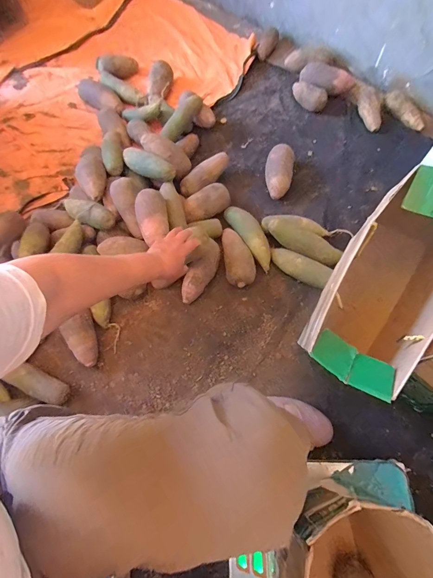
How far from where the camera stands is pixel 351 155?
0.918 meters

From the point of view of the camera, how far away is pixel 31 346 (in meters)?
0.290

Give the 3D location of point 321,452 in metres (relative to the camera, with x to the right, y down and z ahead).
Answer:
(0.217, 0.339, 0.643)

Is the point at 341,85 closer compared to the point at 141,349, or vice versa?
the point at 141,349

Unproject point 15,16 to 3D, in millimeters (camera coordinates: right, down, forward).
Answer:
(-760, -1027, 1170)

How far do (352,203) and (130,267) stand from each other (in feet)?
2.235

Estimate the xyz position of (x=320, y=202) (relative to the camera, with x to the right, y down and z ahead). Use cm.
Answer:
(28.9, -24.0, 86.5)

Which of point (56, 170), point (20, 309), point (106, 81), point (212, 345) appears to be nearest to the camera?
point (20, 309)

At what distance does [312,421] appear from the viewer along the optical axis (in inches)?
24.27

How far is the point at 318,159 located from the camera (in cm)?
93.1

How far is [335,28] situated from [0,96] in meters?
1.096

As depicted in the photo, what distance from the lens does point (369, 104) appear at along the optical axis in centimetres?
91.8

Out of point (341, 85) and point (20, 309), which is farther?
point (341, 85)

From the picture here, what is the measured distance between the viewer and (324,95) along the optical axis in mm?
931

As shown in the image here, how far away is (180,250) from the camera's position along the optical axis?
1.901 ft

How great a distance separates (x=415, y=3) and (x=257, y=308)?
0.878 meters

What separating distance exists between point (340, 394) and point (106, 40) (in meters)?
1.399

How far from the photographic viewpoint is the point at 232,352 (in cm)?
73.2

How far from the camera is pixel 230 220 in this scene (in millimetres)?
831

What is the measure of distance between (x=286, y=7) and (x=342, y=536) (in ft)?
4.665

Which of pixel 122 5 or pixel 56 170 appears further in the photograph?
pixel 122 5

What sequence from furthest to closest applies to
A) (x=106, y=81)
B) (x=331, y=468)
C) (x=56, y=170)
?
(x=106, y=81) > (x=56, y=170) > (x=331, y=468)

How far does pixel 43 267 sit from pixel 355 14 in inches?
44.29
